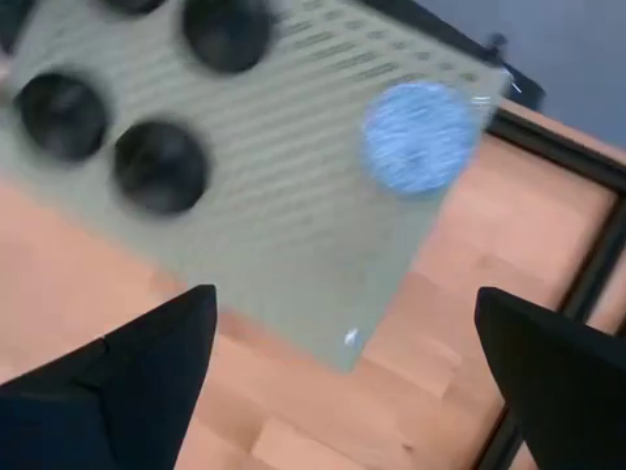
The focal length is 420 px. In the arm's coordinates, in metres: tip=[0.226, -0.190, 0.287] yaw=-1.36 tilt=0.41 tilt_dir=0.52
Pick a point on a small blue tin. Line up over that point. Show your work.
Small blue tin: pixel (420, 137)
Spot straight below the gripper: (362, 268)
Gap right in the picture ≈ 0.032 m
Gap up in the picture ≈ 0.074 m
Picture right, in the arm's axes = (cos(yaw), sin(yaw)) = (cos(-1.36), sin(-1.36)) = (0.209, -0.978)
Picture up, in the arm's axes = (-sin(yaw), cos(yaw)) = (0.978, 0.209)
Move = gap right × picture right + gap up × picture up = 0.032 × (0.209, -0.978) + 0.074 × (0.978, 0.209) = (0.079, -0.016) m
Target = tip + move = (0.226, -0.190) + (0.079, -0.016) = (0.305, -0.206) m
Distance to move = √(0.079² + (-0.016)²) = 0.081 m
Lined up before moving (within 0.02 m)? 0.081 ≥ 0.02, so no
